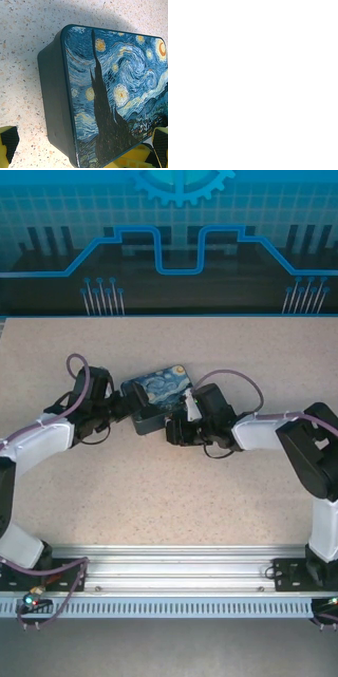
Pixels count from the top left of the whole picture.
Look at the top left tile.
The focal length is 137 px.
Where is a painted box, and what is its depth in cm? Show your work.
Position in the image: (117, 87)
Endpoints: (98, 28), (113, 159)
Span in the image = √((113 − 98)² + (159 − 28)²) = 132 px
Actual span ≈ 12.8 cm
Distance = focal length × actual span ÷ span in the image = 137 × 12.8 ÷ 132 = 13.3 cm
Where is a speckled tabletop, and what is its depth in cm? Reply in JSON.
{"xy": [5, 52], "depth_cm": 15.1}
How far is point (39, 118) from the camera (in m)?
0.167
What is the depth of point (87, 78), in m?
0.119
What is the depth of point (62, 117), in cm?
12.8
